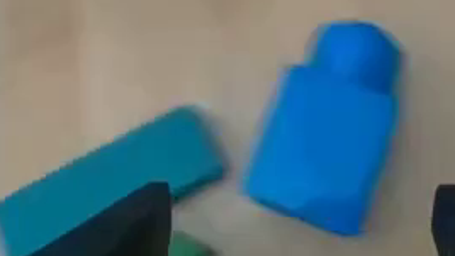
### Do you know how wide the blue block at pixel (323, 148) is in centimeters?
3.2 centimetres

### The blue block at pixel (323, 148), length end to end in centimeters?
5.6 centimetres

